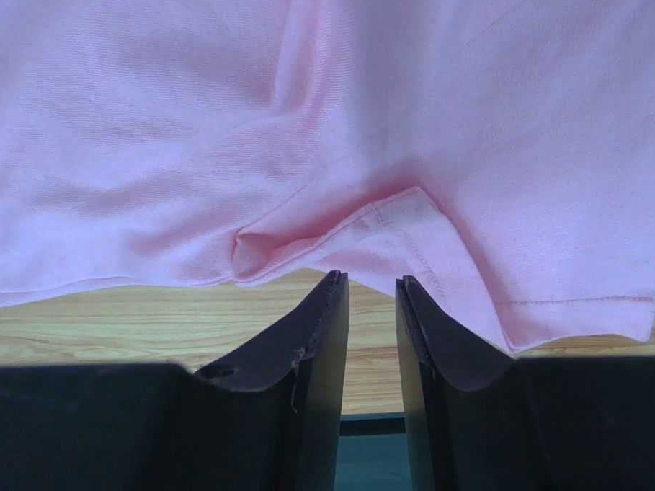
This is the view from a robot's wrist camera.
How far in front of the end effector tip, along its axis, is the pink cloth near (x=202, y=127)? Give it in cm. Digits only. 4.2
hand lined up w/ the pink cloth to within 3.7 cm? no
